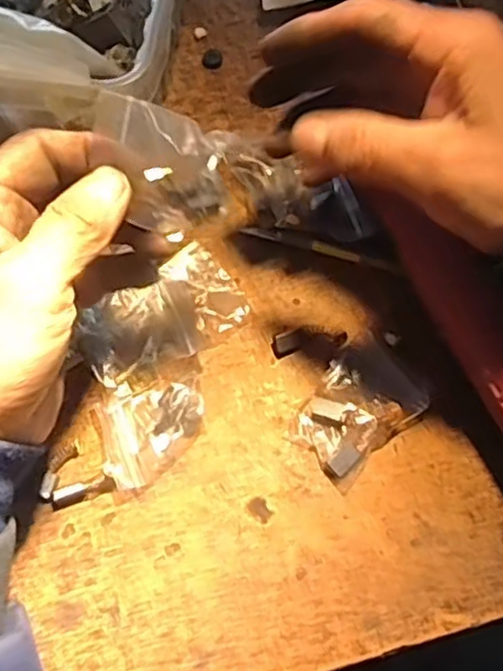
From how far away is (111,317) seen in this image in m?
0.355

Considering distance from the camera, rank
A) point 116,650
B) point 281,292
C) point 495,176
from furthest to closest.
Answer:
point 281,292 > point 116,650 > point 495,176

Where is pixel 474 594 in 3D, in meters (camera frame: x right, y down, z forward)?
(0.104, 0.120, 0.317)

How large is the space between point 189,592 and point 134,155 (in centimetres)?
19.7

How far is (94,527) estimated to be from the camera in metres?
0.325

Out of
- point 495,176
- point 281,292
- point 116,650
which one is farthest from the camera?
point 281,292

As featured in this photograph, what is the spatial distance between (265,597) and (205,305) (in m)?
0.150

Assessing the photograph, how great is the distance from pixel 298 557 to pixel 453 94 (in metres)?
0.216

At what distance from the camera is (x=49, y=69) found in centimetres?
31.5

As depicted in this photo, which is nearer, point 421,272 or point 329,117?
point 329,117

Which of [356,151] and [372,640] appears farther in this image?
[372,640]

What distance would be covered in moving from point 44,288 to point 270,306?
159 mm

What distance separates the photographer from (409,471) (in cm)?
33.8

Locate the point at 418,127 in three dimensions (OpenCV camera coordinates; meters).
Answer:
(0.062, -0.078, 0.247)

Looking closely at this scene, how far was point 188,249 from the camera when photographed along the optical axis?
0.374 m

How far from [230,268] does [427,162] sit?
0.157m

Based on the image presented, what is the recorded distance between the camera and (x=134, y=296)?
1.181 feet

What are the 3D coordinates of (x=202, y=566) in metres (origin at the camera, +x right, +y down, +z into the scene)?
(-0.023, 0.108, 0.319)

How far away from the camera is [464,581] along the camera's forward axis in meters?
0.319

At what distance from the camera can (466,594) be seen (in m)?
0.317

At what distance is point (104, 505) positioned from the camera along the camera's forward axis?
0.328 meters

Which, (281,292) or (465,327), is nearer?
(465,327)

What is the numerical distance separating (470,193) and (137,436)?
7.72 inches
